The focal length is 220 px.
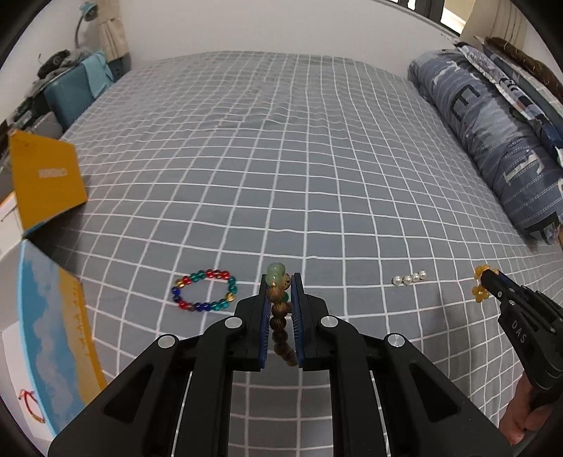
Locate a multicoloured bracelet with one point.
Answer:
[204,291]

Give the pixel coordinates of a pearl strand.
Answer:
(410,278)

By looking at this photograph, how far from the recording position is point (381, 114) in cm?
53.1

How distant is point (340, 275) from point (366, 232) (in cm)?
7.8

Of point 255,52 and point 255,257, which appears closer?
point 255,257

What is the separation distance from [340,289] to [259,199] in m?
0.162

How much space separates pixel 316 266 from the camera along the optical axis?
24.3cm

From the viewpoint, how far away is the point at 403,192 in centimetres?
33.7

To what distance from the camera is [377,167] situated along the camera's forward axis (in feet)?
1.239

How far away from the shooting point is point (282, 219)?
28.1cm

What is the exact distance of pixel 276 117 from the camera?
45.2 centimetres

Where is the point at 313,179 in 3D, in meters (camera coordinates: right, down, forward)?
(0.052, -0.083, 0.334)

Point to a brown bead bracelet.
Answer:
(280, 323)

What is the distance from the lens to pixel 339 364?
0.053 meters

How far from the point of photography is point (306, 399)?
0.158 m

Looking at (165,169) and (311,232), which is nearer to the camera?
(311,232)

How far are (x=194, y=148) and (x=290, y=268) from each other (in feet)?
0.966

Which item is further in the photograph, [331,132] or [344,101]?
[344,101]

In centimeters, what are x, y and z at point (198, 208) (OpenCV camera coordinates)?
(-11.2, -3.2, 28.3)

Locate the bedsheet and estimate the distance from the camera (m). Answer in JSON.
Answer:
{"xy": [282, 158], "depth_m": 0.360}

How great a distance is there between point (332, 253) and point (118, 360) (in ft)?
0.934
